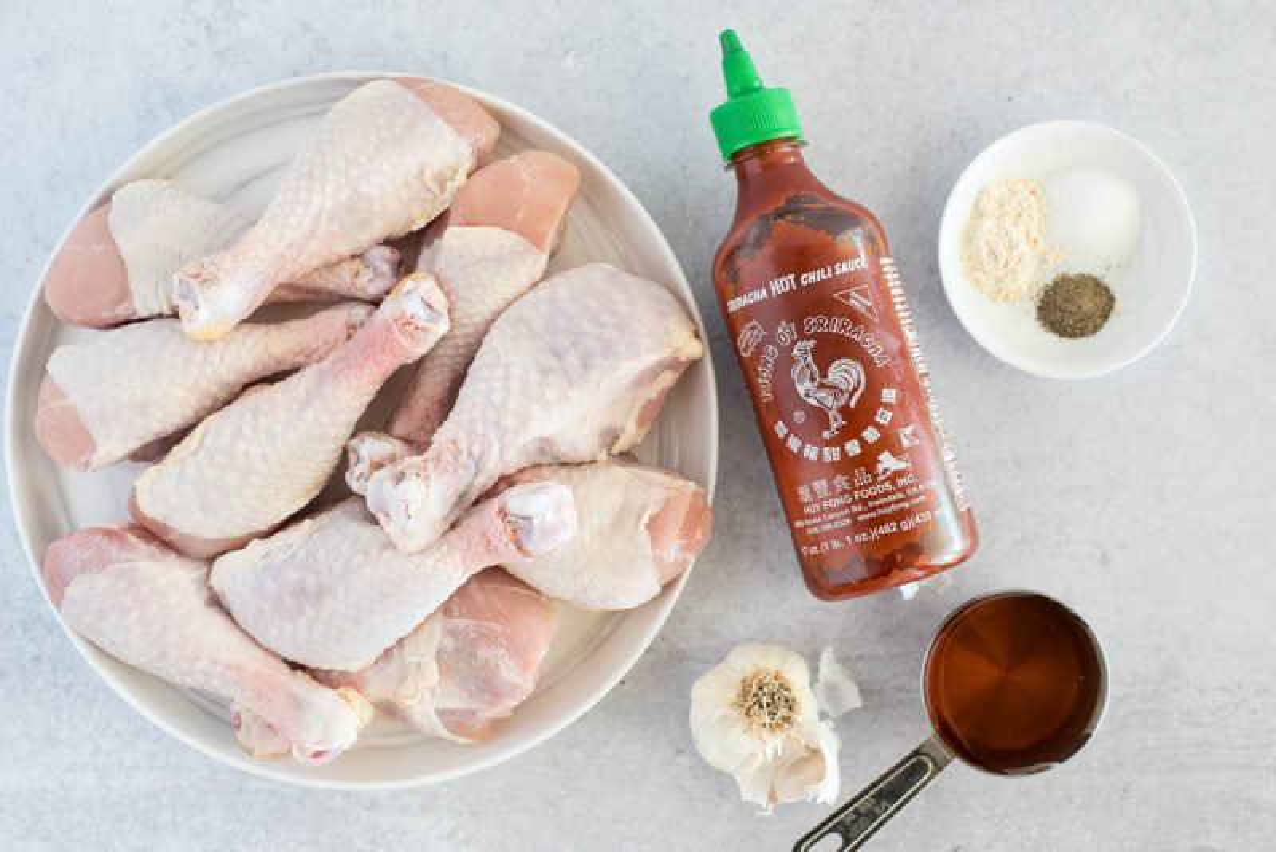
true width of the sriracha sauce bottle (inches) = 2.6
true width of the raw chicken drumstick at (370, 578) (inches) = 2.2
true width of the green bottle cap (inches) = 1.2
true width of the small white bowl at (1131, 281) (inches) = 4.1
